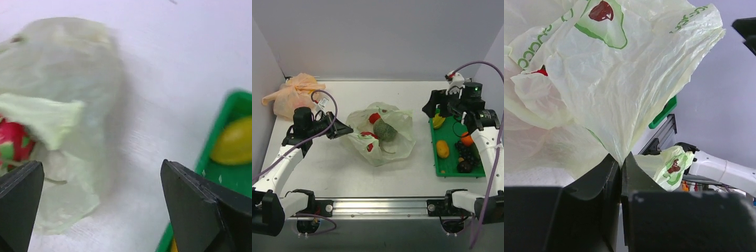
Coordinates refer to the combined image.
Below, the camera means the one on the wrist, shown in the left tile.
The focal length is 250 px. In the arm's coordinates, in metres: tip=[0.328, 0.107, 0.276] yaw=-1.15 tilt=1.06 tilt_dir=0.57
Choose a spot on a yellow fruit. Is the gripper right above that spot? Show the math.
Yellow fruit: at (247, 139)
Where the gripper would land: (141, 169)
Offset right in the picture ~ 0.151 m
Offset up in the picture ~ 0.041 m
Picture right, in the arm's axes = (cos(yaw), sin(yaw)) = (cos(-1.15), sin(-1.15)) = (0.408, -0.913)
Picture up, in the arm's axes = (-sin(yaw), cos(yaw)) = (0.913, 0.408)
Move = offset right * picture right + offset up * picture up = 0.151 * (0.408, -0.913) + 0.041 * (0.913, 0.408) = (0.099, -0.121) m
New position = tip + move = (0.328, 0.107) + (0.099, -0.121) = (0.427, -0.014) m
Length of the move = sqrt(0.099**2 + (-0.121)**2) = 0.156 m
Lined up (within 0.02 m)? 0.156 >= 0.02, so no
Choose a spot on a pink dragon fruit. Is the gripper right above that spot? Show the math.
Pink dragon fruit: at (3, 138)
Where the gripper would land: (141, 169)
Offset right in the picture ~ -0.214 m
Offset up in the picture ~ 0.049 m
Picture right, in the arm's axes = (cos(yaw), sin(yaw)) = (cos(-1.15), sin(-1.15)) = (0.408, -0.913)
Picture up, in the arm's axes = (-sin(yaw), cos(yaw)) = (0.913, 0.408)
Move = offset right * picture right + offset up * picture up = -0.214 * (0.408, -0.913) + 0.049 * (0.913, 0.408) = (-0.043, 0.215) m
New position = tip + move = (0.328, 0.107) + (-0.043, 0.215) = (0.285, 0.322) m
Length of the move = sqrt((-0.043)**2 + 0.215**2) = 0.219 m
Lined up (within 0.02 m)? 0.219 >= 0.02, so no
